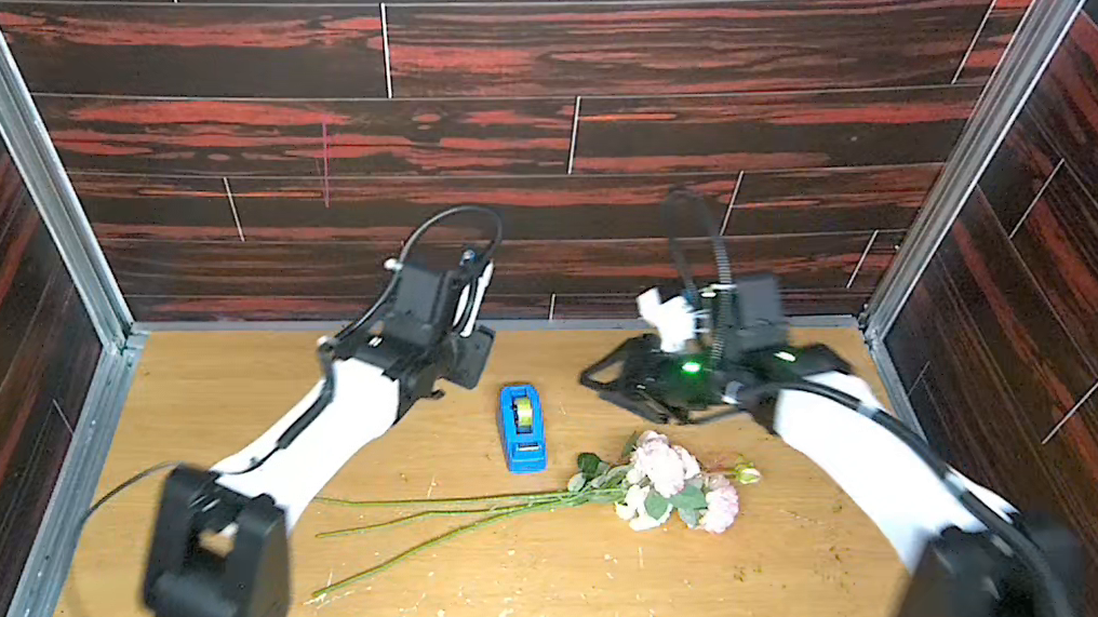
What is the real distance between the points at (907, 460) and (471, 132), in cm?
62.7
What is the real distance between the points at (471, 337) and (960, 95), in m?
0.675
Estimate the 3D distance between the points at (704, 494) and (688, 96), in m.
0.477
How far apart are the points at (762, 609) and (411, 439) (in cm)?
48.9
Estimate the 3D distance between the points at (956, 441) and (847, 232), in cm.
32.0
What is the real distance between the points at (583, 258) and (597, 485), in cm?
33.8
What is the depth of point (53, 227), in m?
1.070
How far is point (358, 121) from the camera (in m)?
0.963
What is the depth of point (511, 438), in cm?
104.8
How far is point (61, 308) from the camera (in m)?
1.109
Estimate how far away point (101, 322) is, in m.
1.214
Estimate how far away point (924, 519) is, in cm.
51.3
